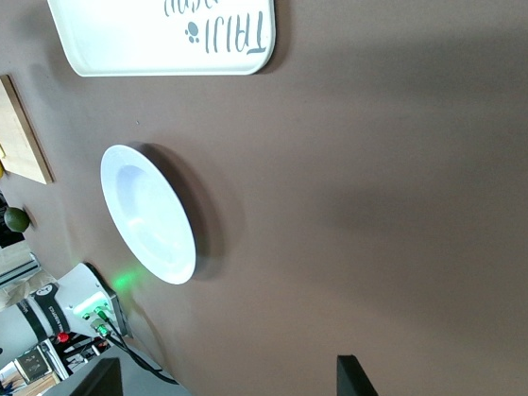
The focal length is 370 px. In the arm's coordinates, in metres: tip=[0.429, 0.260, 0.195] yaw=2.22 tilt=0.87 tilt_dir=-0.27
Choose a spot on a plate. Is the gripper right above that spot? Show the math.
Plate: at (145, 208)
Where the gripper would land: (408, 200)
Error right in the image ≈ -0.379 m
Error up in the image ≈ -0.152 m
Image right, in the arm's axes = (cos(yaw), sin(yaw)) = (cos(2.22), sin(2.22)) = (-0.605, 0.797)
Image up, in the arm's axes = (-sin(yaw), cos(yaw)) = (-0.797, -0.605)
Move = error right × image right + error up × image up = -0.379 × (-0.605, 0.797) + (-0.152) × (-0.797, -0.605) = (0.350, -0.210) m
Target = tip + move = (0.429, 0.260) + (0.350, -0.210) = (0.779, 0.050) m
Distance to move = √(0.350² + (-0.210)²) = 0.408 m
Lined up (within 0.02 m)? 0.408 ≥ 0.02, so no
